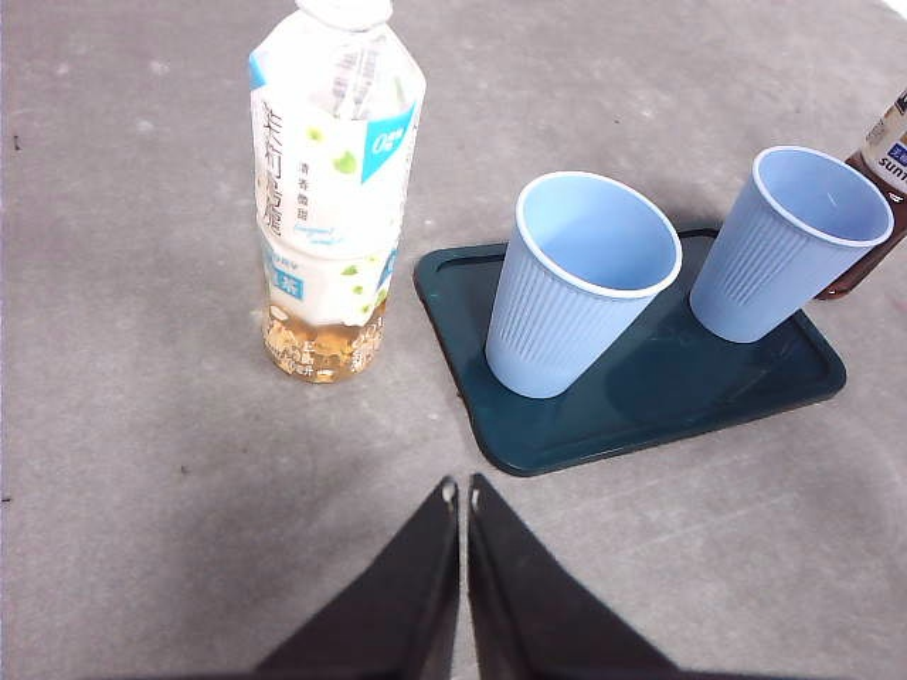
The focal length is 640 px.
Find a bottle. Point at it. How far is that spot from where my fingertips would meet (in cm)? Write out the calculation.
Where the fingertips would meet: at (469, 495), depth ≈ 12.3 cm
Bottle: at (337, 85), depth ≈ 21.2 cm
Ahead = object depth − fingertip depth = 21.2 − 12.3 = 8.9 cm
Right of the fingertips ≈ -4.2 cm
Down from the fingertips ≈ -11.4 cm
Total distance = √(ahead² + right² + down²) = √(8.9² + (-4.2)² + (-11.4)²) = 15.1 cm
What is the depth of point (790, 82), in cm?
67.9
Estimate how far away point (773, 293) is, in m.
0.383
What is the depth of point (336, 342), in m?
0.317
